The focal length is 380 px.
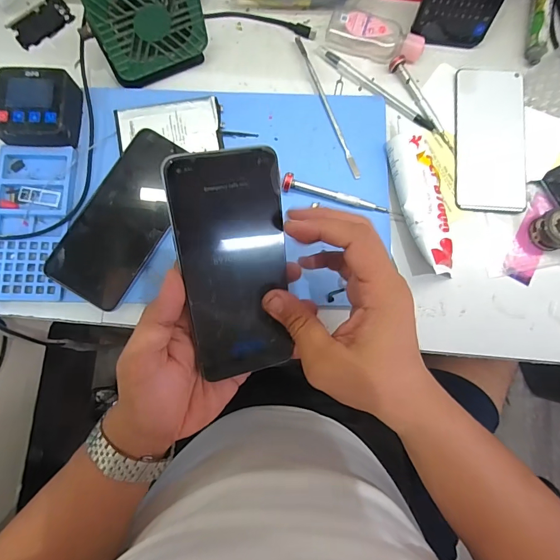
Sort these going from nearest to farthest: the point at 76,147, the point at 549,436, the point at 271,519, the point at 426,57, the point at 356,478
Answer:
the point at 271,519 → the point at 356,478 → the point at 76,147 → the point at 426,57 → the point at 549,436

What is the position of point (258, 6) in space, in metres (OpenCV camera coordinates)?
(-0.024, -0.303, 0.418)

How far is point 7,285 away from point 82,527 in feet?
0.717

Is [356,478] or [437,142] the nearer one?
[356,478]

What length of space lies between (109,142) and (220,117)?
11.4 cm

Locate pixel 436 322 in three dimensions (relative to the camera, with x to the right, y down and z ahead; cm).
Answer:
(15.2, 4.1, 37.2)

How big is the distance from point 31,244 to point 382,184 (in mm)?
344

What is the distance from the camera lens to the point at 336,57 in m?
0.407

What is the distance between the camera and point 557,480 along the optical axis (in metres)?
1.082

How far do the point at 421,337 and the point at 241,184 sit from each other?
23.8cm

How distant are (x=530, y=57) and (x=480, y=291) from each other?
265 millimetres

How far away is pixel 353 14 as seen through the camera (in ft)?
1.303

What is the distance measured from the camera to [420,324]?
0.372 m

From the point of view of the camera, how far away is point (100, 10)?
12.09 inches

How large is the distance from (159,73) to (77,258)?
0.207 m

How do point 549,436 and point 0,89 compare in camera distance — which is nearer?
point 0,89

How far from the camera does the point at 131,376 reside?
24.0cm

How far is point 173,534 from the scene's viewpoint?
27.2cm

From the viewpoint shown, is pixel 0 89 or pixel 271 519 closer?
pixel 271 519

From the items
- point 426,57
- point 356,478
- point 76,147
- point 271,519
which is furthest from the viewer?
point 426,57

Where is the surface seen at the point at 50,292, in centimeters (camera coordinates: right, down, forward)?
(-21.3, 1.2, 34.9)

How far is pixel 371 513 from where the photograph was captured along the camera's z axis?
312 millimetres

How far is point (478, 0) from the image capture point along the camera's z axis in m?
0.380
